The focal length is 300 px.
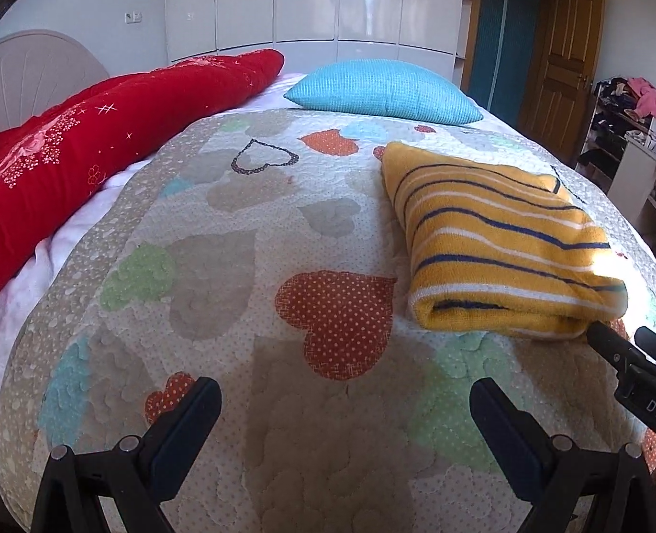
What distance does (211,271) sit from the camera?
24.5cm

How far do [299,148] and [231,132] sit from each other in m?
0.16

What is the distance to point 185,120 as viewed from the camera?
563 millimetres

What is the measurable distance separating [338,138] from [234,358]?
0.43 m

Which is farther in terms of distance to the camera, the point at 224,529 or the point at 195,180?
the point at 195,180

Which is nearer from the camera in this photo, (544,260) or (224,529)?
(224,529)

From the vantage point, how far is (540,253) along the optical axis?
184 millimetres

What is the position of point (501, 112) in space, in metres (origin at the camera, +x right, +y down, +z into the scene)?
(1.874, -1.779, 2.540)

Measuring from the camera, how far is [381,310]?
0.685ft

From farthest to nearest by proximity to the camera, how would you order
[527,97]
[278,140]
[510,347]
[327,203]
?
[527,97] > [278,140] > [327,203] > [510,347]

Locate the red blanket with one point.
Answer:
[85,163]

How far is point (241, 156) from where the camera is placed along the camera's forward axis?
1.444ft

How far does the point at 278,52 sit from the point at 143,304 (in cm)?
132.2

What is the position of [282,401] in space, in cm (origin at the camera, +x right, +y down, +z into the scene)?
(-2.8, 7.9, 16.0)

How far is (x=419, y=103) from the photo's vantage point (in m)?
0.56

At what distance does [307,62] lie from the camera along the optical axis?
5.802 feet

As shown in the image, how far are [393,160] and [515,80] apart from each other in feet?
11.05

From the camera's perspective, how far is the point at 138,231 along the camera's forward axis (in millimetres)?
292
